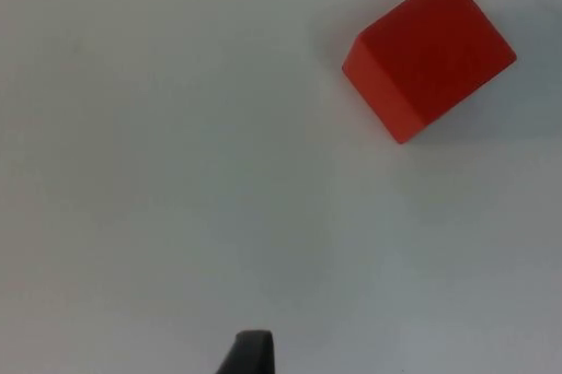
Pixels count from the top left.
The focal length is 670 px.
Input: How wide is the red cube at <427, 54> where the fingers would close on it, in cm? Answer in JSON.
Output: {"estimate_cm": 6.4}
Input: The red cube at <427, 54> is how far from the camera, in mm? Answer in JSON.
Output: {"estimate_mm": 283}
